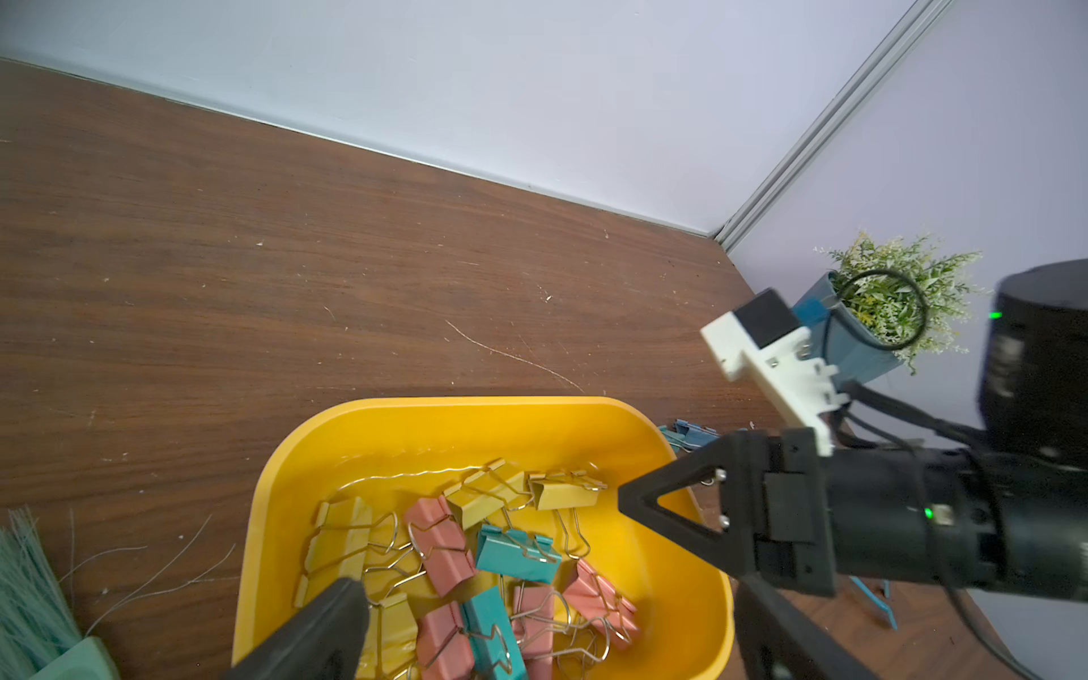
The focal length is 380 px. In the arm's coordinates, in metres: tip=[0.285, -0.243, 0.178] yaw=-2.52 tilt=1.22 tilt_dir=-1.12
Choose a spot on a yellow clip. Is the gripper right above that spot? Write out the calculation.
Yellow clip: at (493, 485)
Going straight down, the gripper lands at: (426, 653)
Offset right in the image ≈ 0.028 m
Offset up in the image ≈ 0.089 m
Image right, in the arm's axes = (cos(yaw), sin(yaw)) = (cos(-2.52), sin(-2.52)) = (-0.813, -0.582)
Image up, in the arm's axes = (-sin(yaw), cos(yaw)) = (0.582, -0.813)
Move = offset right × image right + offset up × image up = 0.028 × (-0.813, -0.582) + 0.089 × (0.582, -0.813) = (0.029, -0.089) m
Target = tip + move = (0.285, -0.243) + (0.029, -0.089) = (0.314, -0.332) m
Distance to move = √(0.029² + (-0.089)²) = 0.094 m
Lined up (within 0.02 m)? 0.094 ≥ 0.02, so no
